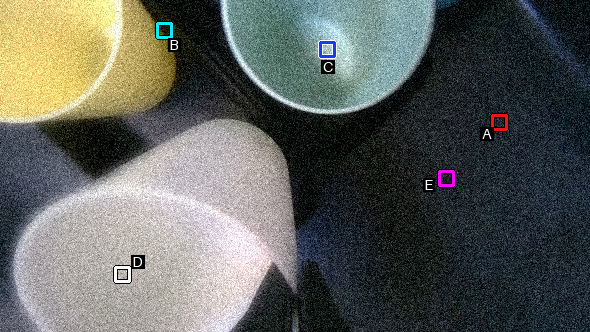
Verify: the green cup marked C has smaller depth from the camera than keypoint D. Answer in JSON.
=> {"result": false}
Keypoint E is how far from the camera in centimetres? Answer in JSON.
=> {"result_cm": 20.2}
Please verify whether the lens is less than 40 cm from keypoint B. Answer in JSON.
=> {"result": true}
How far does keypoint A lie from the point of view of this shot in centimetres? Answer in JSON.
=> {"result_cm": 19.6}
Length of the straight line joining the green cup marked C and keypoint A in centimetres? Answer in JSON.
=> {"result_cm": 12.3}
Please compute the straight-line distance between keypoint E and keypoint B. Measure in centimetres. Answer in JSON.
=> {"result_cm": 20.3}
